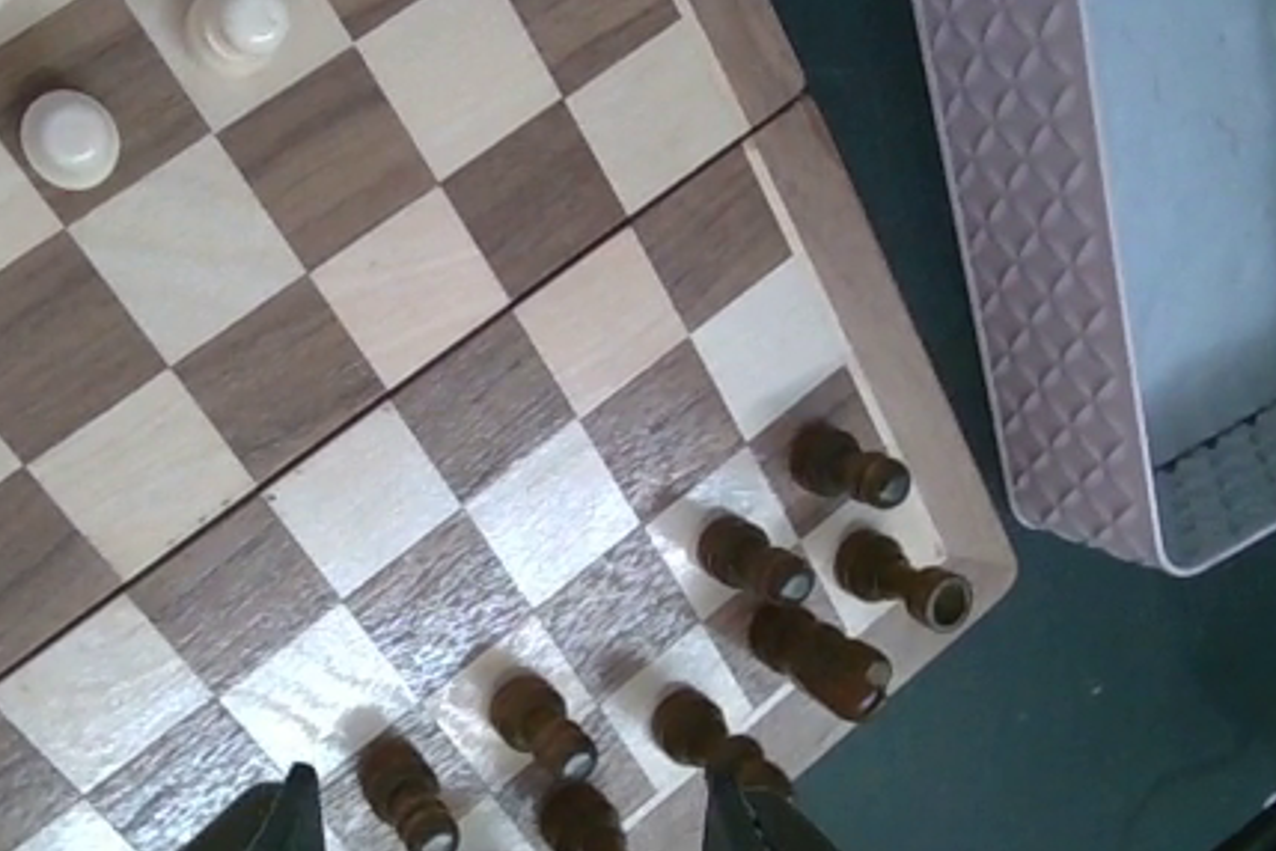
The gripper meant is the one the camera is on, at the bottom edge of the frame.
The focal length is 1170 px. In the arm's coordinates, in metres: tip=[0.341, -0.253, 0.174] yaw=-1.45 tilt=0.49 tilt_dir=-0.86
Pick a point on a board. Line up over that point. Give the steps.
Board: at (322, 421)
Where the gripper would land: (231, 495)
Error right in the image ~ 0.018 m
Error up in the image ~ 0.013 m
Image right, in the arm's axes = (cos(yaw), sin(yaw)) = (cos(-1.45), sin(-1.45)) = (0.121, -0.993)
Image up, in the arm's axes = (-sin(yaw), cos(yaw)) = (0.993, 0.121)
Move = error right * image right + error up * image up = 0.018 * (0.121, -0.993) + 0.013 * (0.993, 0.121) = (0.015, -0.016) m
New position = tip + move = (0.341, -0.253) + (0.015, -0.016) = (0.356, -0.269) m
Distance to move = sqrt(0.015**2 + (-0.016)**2) = 0.022 m
Lined up before moving (within 0.02 m)? 0.022 >= 0.02, so no
